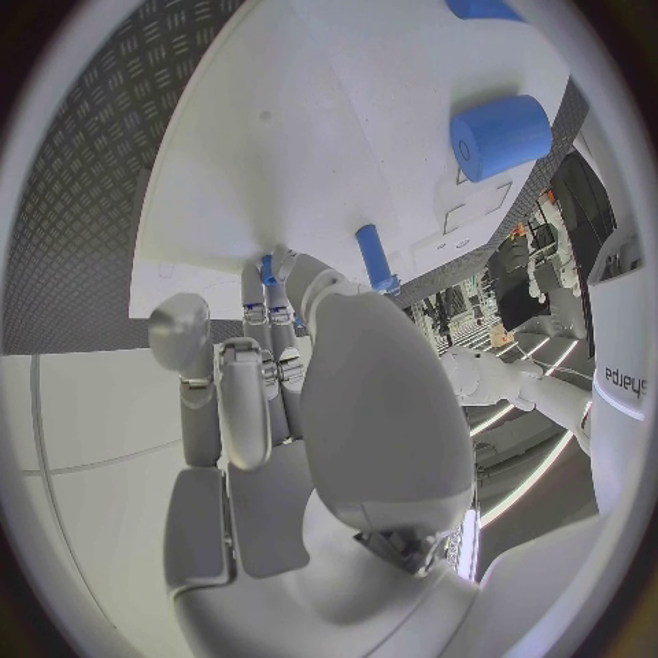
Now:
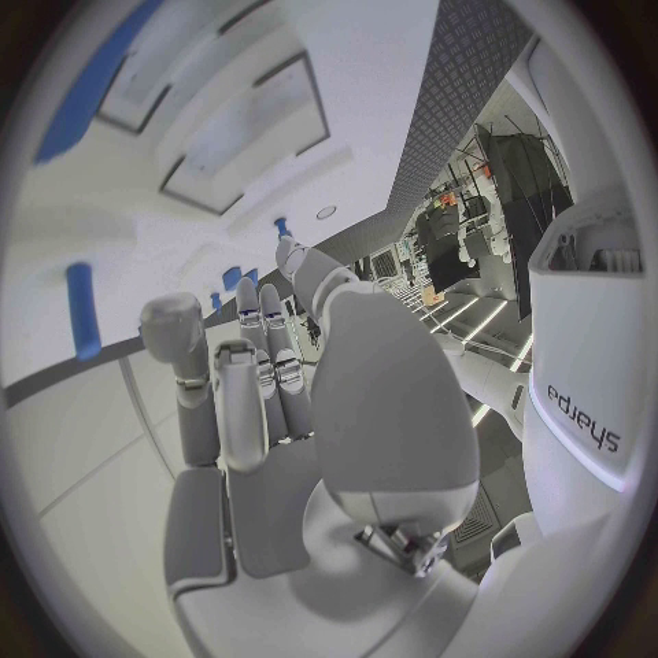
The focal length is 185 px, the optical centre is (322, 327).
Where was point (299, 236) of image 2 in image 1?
[438, 259]
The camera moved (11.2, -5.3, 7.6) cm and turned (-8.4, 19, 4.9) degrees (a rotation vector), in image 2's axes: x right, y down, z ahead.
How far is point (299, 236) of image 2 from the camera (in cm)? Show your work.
In image 1: (438, 259)
Lens distortion: too large to triangulate
Estimated depth ≈ 20.6 cm
